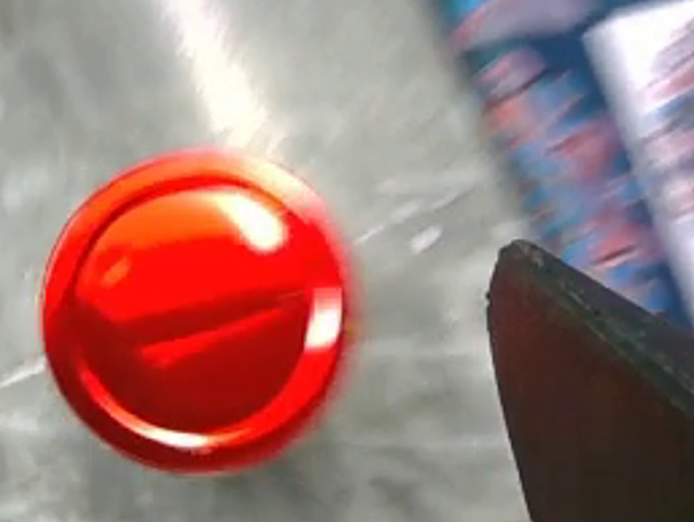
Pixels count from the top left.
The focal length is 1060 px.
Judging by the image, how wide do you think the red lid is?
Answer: 2.4 inches
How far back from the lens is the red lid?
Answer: 8.2 inches
